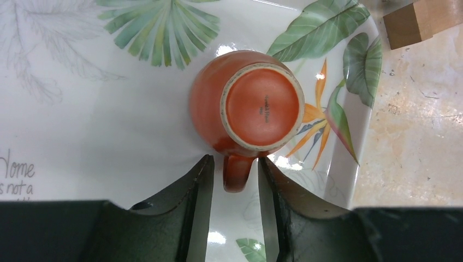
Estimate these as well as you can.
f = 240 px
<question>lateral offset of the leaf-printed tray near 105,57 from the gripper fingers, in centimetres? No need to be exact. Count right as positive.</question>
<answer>-8</answer>
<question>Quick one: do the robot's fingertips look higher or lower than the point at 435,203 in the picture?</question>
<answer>higher</answer>
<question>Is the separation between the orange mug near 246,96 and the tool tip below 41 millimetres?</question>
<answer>no</answer>
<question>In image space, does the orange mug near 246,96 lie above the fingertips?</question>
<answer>yes</answer>
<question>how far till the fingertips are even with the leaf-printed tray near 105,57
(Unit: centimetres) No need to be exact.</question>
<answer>4</answer>
